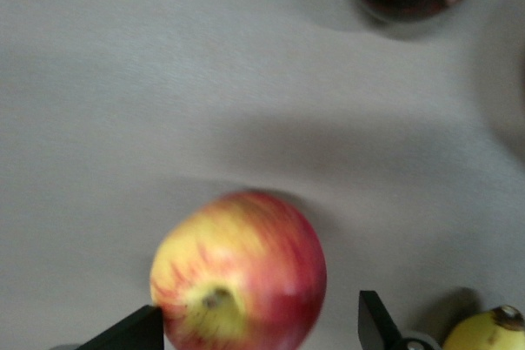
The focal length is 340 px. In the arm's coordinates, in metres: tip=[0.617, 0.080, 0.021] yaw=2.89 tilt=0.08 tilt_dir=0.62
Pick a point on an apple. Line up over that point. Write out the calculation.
Apple: at (239, 283)
Where the gripper would land: (259, 308)
Error right in the picture ≈ -0.003 m
Error up in the picture ≈ 0.028 m
Picture right, in the arm's axes = (cos(yaw), sin(yaw)) = (cos(2.89), sin(2.89)) = (-0.969, 0.249)
Picture up, in the arm's axes = (-sin(yaw), cos(yaw)) = (-0.249, -0.969)
Move = error right · picture right + error up · picture up = -0.003 · (-0.969, 0.249) + 0.028 · (-0.249, -0.969) = (-0.004, -0.028) m
Target = tip + move = (0.617, 0.080) + (-0.004, -0.028) = (0.613, 0.052) m
Length of the move = √((-0.004)² + (-0.028)²) = 0.028 m
Lined up to begin with (within 0.02 m)? 0.028 ≥ 0.02, so no
